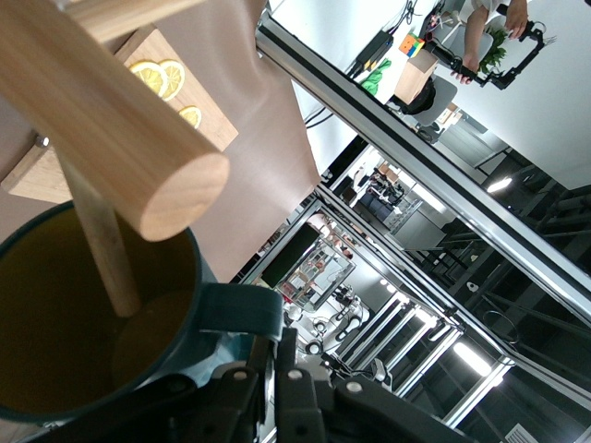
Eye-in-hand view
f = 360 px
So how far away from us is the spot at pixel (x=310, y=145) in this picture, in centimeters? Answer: 120.4 centimeters or so.
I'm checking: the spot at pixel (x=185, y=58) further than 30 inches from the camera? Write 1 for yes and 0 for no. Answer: 0
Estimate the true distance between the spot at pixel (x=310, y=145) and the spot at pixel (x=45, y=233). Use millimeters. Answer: Roughly 1099 millimeters.
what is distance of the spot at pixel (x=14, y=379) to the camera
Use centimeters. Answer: Maybe 13.7 centimeters.
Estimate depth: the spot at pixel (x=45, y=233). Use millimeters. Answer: The depth is 150 millimeters.
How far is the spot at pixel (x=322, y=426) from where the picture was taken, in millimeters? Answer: About 87 millimeters.
